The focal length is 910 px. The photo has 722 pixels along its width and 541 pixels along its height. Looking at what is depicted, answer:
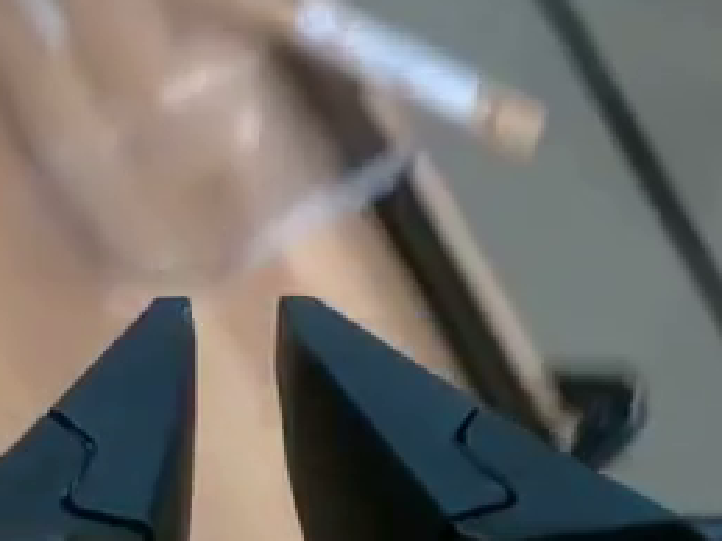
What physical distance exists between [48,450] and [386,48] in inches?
11.38

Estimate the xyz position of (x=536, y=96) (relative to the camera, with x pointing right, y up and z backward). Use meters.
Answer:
(0.296, 0.305, -1.656)

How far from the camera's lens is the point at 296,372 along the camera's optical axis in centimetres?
10.0

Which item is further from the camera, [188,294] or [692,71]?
[692,71]

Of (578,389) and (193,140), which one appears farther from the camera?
(578,389)

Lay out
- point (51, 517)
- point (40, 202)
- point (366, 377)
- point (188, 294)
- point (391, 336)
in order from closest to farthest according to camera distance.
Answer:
point (51, 517)
point (366, 377)
point (40, 202)
point (188, 294)
point (391, 336)

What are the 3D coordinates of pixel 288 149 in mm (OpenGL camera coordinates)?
(-34, 57, -426)

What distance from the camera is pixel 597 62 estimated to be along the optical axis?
174.9cm

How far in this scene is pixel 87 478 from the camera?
63 mm

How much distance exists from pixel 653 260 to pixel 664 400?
0.24m

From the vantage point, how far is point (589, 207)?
1.68 metres

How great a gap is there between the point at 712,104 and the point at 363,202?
161.5 centimetres

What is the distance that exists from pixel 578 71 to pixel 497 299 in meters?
1.35

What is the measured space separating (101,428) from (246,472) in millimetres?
334

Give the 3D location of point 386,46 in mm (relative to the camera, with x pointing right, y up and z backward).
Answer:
(9, 82, -338)

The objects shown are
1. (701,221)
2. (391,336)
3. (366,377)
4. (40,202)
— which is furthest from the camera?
(701,221)

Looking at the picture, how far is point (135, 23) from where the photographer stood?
0.39 m

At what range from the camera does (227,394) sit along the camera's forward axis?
395 millimetres

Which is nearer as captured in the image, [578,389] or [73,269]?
[73,269]

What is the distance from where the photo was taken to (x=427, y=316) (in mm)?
455

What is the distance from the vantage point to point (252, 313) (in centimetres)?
40.6

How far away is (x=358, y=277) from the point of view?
1.435 ft

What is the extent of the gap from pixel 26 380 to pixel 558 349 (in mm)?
1323
